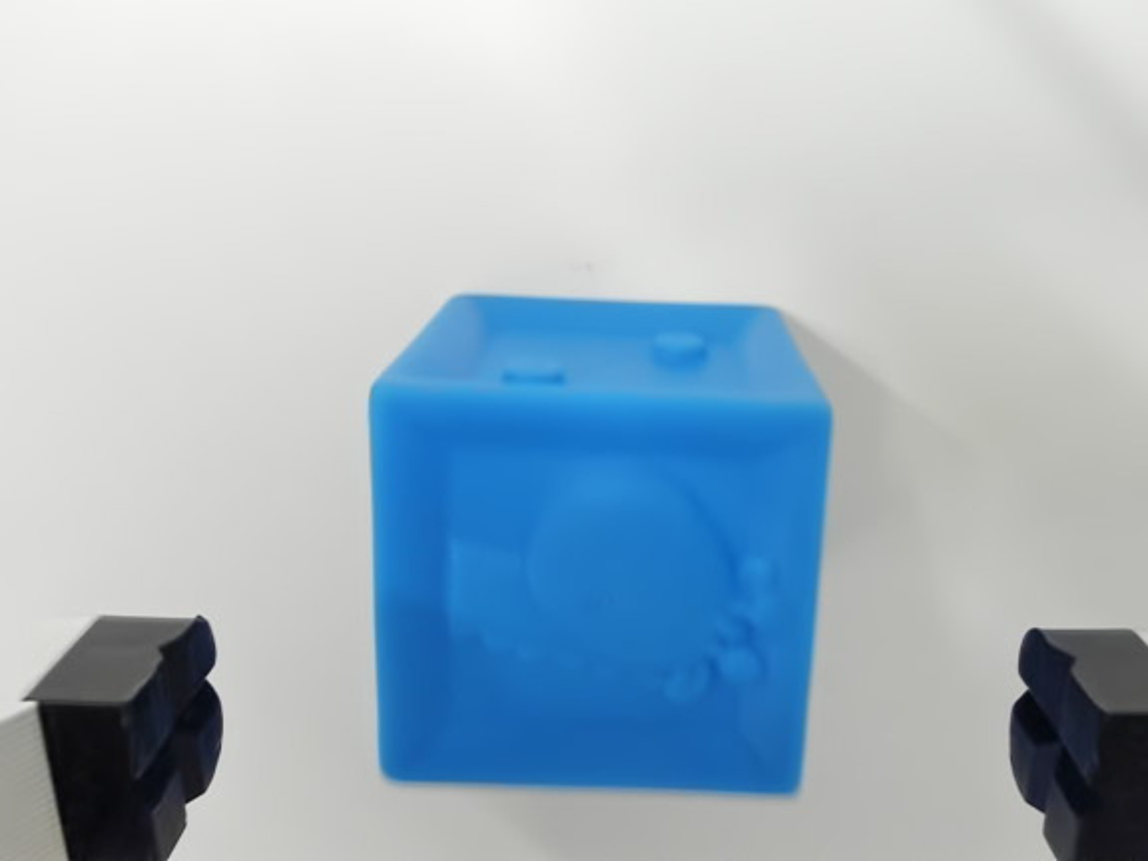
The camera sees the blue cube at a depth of 11.8 centimetres.
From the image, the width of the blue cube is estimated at 5.3 centimetres.
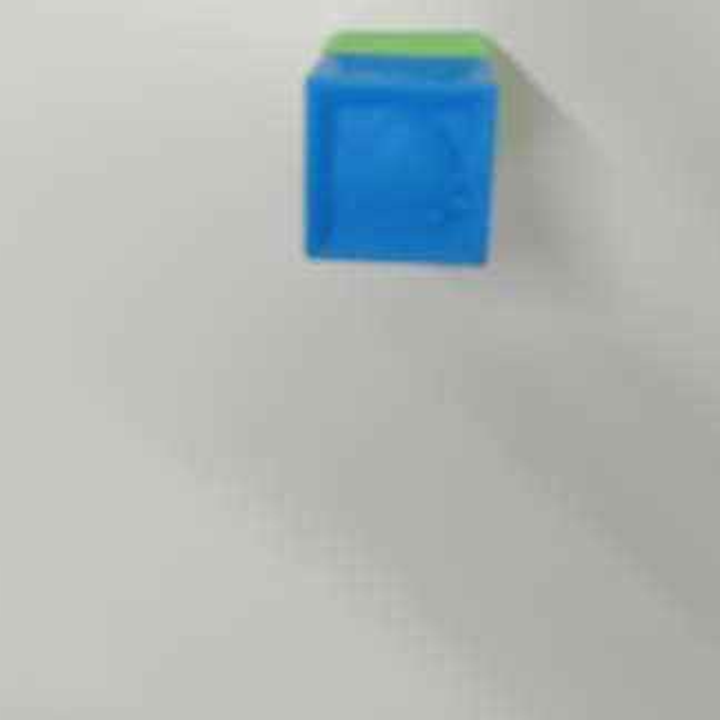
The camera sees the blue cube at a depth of 31.9 centimetres.
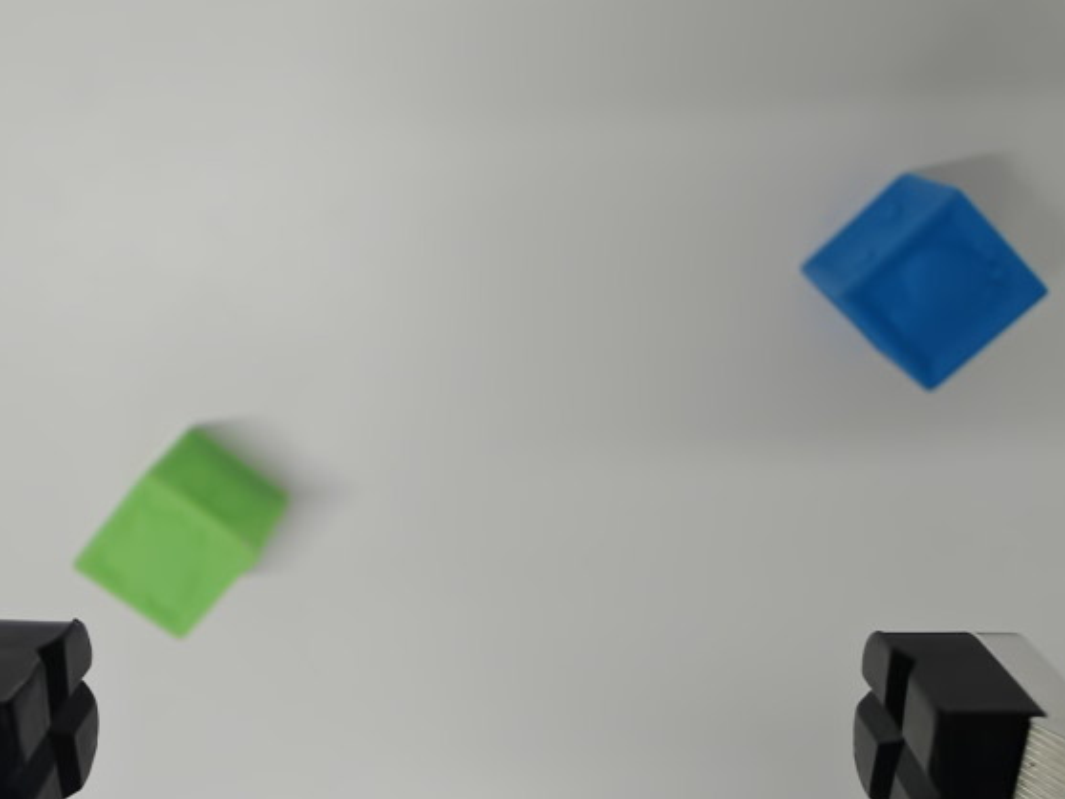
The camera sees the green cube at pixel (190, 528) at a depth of 38.9 centimetres.
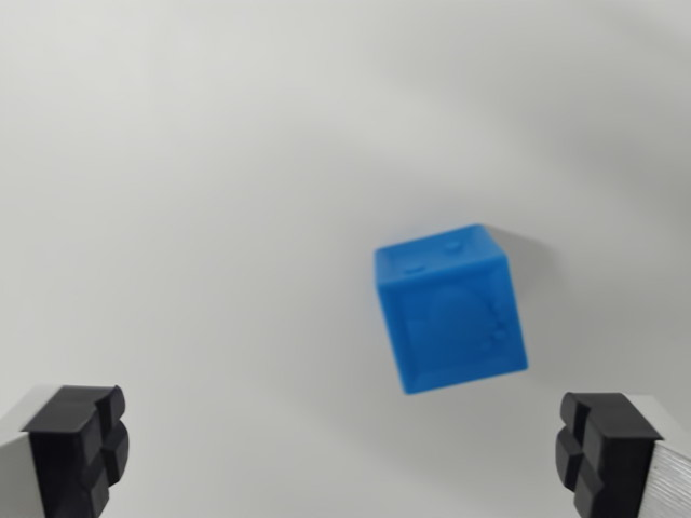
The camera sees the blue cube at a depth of 22.3 centimetres.
